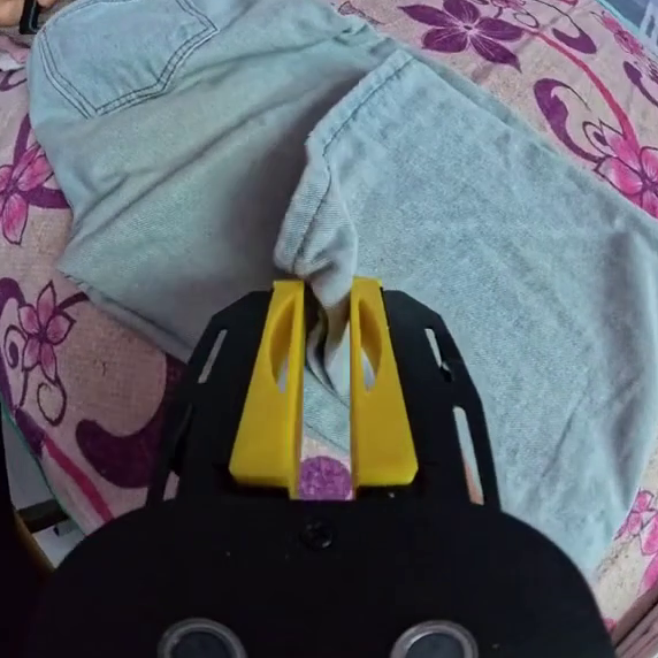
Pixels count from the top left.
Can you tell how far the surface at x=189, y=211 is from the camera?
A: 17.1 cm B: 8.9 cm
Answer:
A
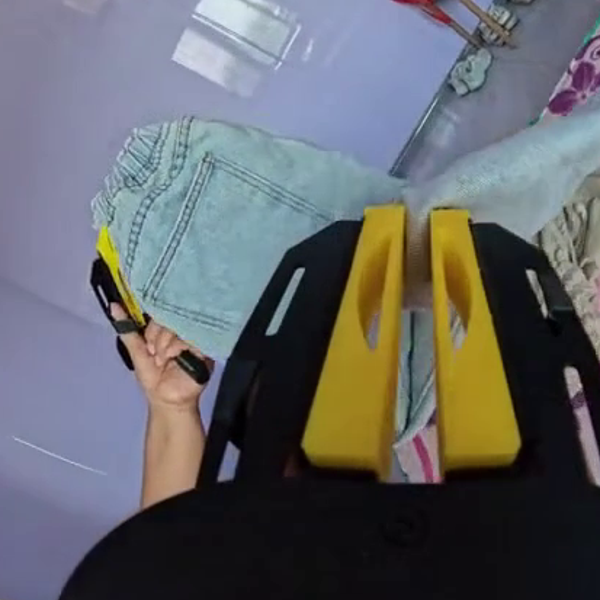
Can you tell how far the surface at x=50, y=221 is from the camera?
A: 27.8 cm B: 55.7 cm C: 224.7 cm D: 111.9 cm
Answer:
C
